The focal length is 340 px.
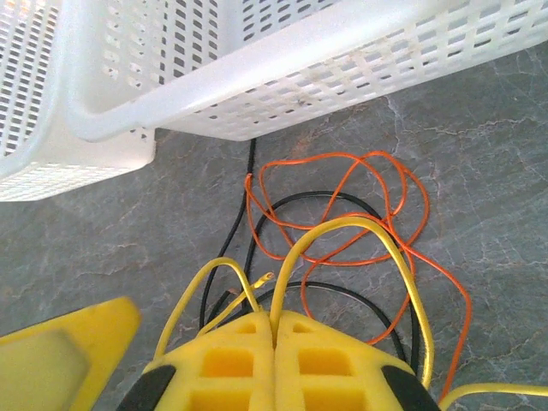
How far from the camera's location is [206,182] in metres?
0.256

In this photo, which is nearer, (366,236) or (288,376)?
(288,376)

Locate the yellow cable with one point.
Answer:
(344, 223)

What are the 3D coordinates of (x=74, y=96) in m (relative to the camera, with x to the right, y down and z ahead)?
(-0.101, -0.053, 0.165)

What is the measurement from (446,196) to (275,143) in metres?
0.114

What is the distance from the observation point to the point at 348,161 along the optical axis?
202 millimetres

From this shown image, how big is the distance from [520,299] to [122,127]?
188 mm

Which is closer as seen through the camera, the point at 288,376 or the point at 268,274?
the point at 288,376

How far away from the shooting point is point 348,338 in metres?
0.075

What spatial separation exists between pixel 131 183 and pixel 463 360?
280 millimetres

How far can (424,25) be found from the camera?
117 millimetres

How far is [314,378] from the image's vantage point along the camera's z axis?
0.196 feet

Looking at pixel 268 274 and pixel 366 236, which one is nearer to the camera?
pixel 366 236

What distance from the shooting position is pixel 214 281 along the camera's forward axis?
0.232 m

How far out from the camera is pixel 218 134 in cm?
20.6

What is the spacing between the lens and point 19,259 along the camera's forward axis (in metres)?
0.374

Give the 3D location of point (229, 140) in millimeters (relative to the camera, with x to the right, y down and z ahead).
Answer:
(-36, -47, 254)

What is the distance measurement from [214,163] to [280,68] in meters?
0.160
